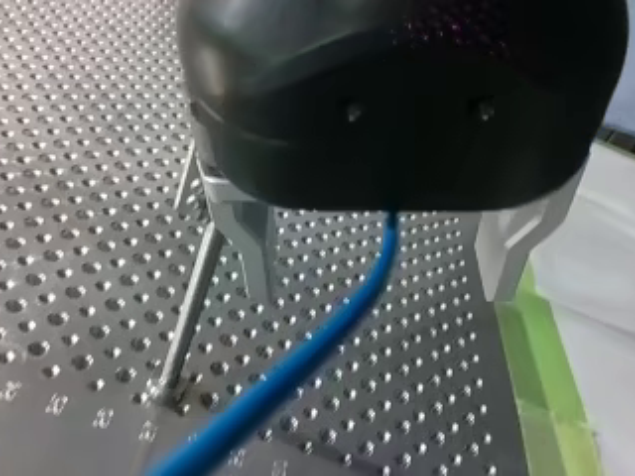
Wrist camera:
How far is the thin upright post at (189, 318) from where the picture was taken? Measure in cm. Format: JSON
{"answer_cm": 25.1}
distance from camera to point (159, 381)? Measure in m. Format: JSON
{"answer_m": 0.277}
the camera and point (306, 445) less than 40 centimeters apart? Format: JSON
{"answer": true}
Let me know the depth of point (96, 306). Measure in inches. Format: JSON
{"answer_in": 12.0}
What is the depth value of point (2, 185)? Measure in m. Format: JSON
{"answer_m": 0.351}
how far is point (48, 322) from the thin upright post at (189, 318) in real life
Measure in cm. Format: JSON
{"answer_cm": 8.5}
